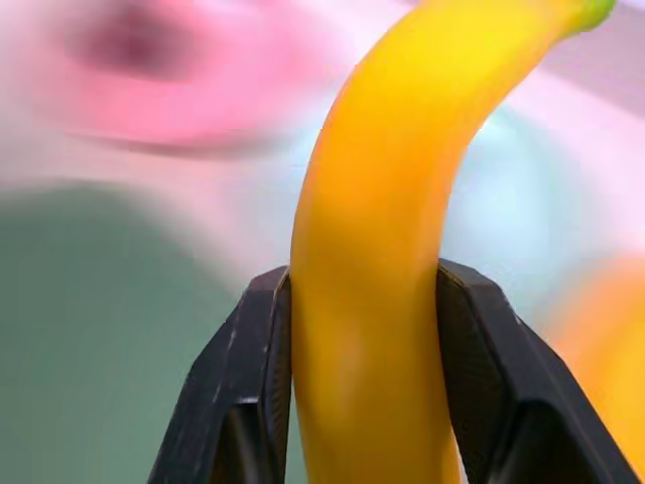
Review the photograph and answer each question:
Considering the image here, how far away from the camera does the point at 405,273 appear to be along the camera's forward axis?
0.253 feet

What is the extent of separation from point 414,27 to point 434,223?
0.044m

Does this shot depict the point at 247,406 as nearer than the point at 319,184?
Yes

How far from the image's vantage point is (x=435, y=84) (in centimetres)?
8.2

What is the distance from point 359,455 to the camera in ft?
0.241

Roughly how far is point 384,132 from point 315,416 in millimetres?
58

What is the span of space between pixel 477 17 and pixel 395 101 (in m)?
0.028

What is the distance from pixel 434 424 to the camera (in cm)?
7.6

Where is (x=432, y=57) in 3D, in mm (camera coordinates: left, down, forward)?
(-24, -39, 83)

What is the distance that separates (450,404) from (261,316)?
0.041m

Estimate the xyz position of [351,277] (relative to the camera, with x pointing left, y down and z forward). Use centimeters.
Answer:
(-0.7, 0.7, 7.7)

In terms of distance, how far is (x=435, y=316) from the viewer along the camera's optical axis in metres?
0.081

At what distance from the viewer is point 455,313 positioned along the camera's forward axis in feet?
0.238

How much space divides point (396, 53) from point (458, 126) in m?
0.021

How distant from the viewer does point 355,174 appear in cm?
8.0

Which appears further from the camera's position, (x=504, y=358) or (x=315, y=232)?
(x=315, y=232)

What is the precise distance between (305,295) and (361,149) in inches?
1.24

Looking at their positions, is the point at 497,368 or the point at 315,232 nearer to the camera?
the point at 497,368

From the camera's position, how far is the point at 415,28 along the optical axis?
0.087 metres

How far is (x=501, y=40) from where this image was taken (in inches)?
3.41

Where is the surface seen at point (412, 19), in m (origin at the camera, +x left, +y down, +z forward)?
(-0.022, -0.051, 0.090)
